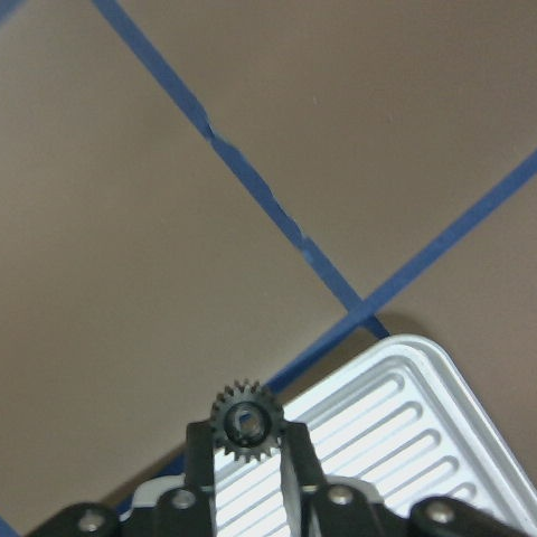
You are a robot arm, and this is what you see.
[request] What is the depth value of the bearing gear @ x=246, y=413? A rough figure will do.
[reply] Roughly 6 inches.
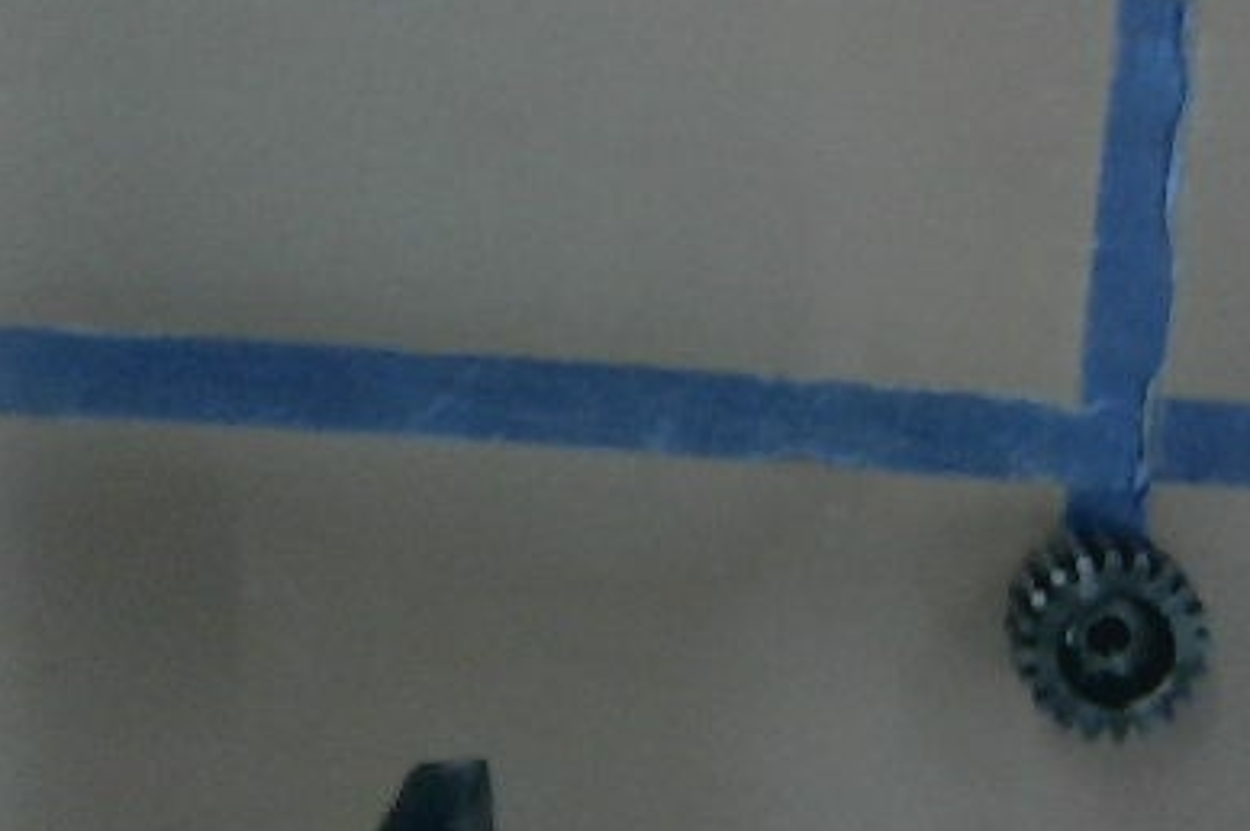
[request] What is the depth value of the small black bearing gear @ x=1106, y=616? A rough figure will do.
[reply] Roughly 7 inches.
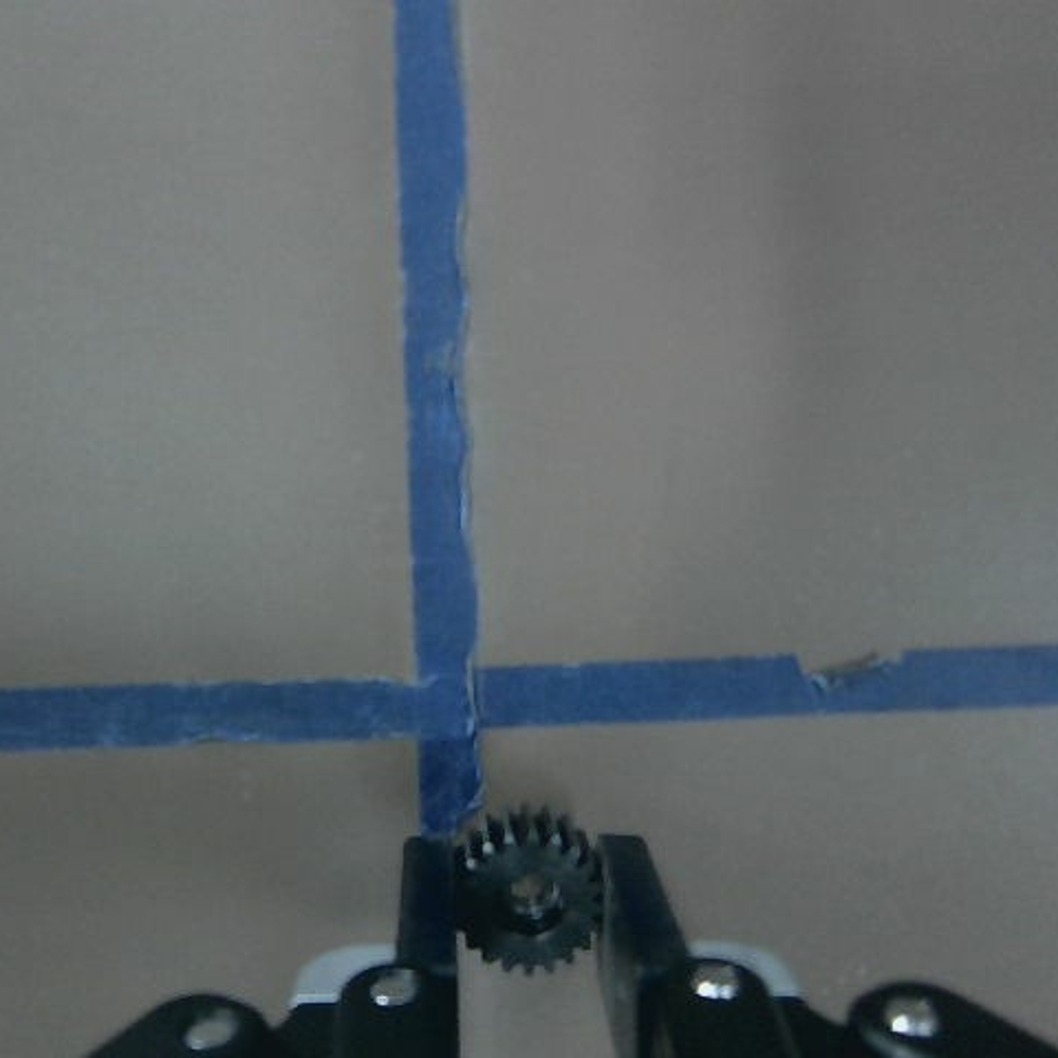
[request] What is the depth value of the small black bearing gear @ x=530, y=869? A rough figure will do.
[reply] Roughly 6 inches.
